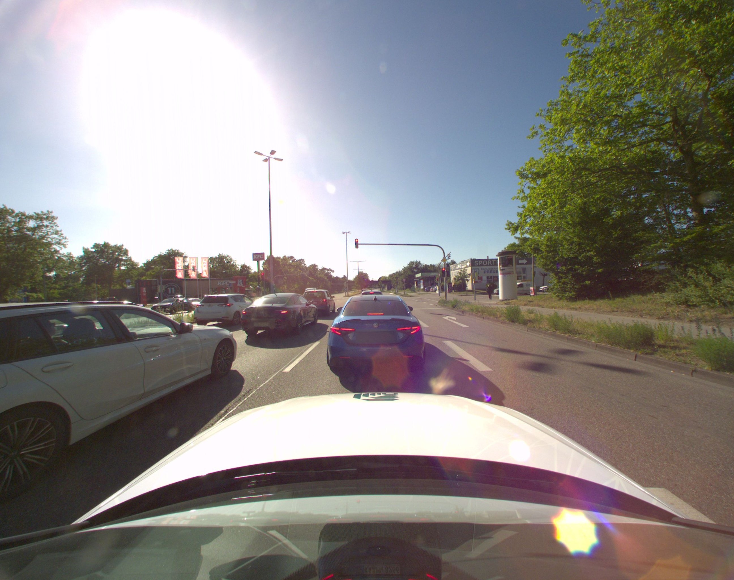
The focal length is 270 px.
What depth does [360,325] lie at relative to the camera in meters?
4.68

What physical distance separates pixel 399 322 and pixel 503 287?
806 inches

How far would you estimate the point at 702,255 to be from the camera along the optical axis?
9747mm

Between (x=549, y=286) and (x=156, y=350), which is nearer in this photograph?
(x=156, y=350)

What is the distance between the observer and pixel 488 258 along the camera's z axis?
180 feet

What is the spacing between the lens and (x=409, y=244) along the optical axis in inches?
977

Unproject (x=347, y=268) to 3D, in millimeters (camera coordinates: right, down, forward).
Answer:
(-5515, -4294, 61683)

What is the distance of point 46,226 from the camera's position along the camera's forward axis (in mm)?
20488

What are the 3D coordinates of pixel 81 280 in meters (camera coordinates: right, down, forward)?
(-76.95, -2.09, 72.86)

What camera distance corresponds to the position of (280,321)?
28.6ft

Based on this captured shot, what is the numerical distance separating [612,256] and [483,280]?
43236 mm

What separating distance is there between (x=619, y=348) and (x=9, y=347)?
371 inches

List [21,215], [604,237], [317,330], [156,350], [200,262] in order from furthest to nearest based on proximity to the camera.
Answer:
1. [200,262]
2. [21,215]
3. [604,237]
4. [317,330]
5. [156,350]

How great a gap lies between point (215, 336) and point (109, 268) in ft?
334

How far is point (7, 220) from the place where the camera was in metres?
19.1

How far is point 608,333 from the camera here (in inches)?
256

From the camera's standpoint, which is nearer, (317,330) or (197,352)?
(197,352)

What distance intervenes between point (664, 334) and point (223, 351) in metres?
9.83

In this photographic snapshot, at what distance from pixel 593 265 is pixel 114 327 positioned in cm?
1809

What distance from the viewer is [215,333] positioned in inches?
186

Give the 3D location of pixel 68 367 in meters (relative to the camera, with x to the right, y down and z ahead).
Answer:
(-2.75, 0.71, 2.49)

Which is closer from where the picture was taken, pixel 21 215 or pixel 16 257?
pixel 16 257

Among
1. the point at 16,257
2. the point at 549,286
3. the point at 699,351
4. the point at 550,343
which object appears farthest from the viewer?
the point at 16,257
